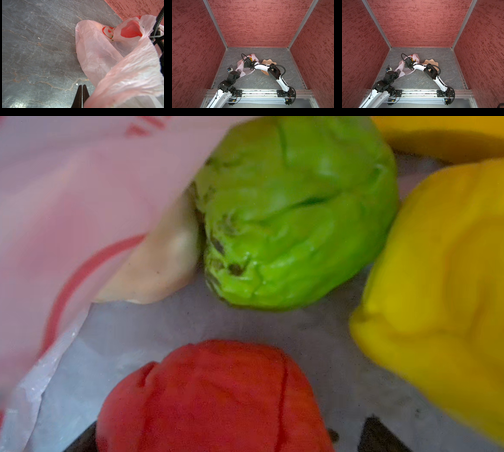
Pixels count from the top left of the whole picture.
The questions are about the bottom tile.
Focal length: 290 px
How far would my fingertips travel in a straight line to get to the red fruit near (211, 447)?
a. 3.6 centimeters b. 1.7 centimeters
b
